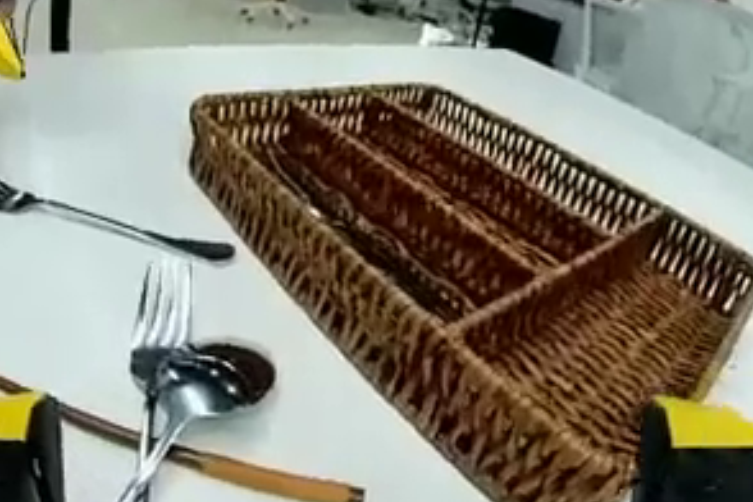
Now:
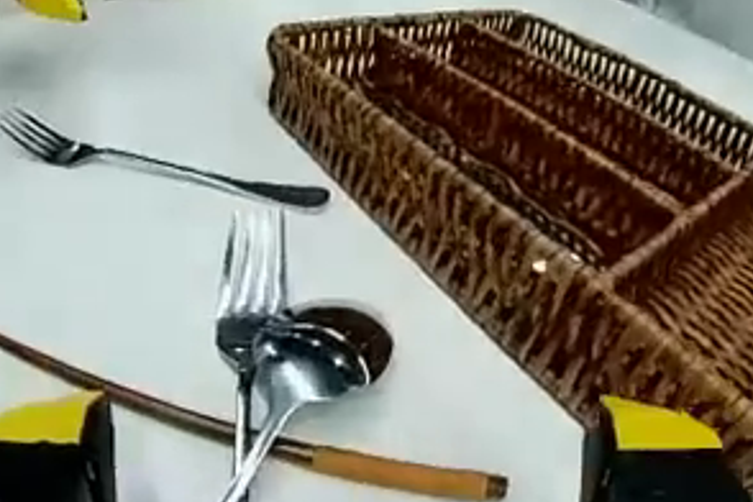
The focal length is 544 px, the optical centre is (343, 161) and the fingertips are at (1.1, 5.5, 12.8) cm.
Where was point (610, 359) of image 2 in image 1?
[457, 396]
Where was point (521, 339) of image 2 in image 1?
[387, 377]
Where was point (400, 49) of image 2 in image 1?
[309, 122]
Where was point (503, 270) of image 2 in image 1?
[370, 319]
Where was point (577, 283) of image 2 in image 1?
[425, 331]
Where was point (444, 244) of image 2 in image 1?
[325, 295]
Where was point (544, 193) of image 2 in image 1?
[426, 254]
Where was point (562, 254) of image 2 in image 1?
[413, 308]
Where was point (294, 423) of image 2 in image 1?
[188, 433]
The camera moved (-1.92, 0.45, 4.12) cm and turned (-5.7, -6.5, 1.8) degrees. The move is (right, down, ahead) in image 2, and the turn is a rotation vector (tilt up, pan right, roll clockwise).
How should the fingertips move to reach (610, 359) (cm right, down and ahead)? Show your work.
In image 1: (457, 396)
Lens distortion: too large to triangulate
Estimated depth ~ 15.2 cm
Right of the camera ~ 8.6 cm
Down from the camera ~ 6.4 cm
Offset = (right, down, depth) - fingertips = (8.6, 6.4, 15.2) - (1.1, 5.5, 12.8) = (7.5, 0.9, 2.4) cm
Would closing now pinch that exact spot? no
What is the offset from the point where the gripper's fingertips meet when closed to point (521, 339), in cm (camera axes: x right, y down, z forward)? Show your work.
In image 1: (387, 377)
Lens distortion: too large to triangulate
Estimated depth ~ 18.6 cm
Right of the camera ~ 6.6 cm
Down from the camera ~ 6.6 cm
Offset = (right, down, depth) - fingertips = (6.6, 6.6, 18.6) - (1.1, 5.5, 12.8) = (5.5, 1.1, 5.8) cm
Would closing now pinch that exact spot? no
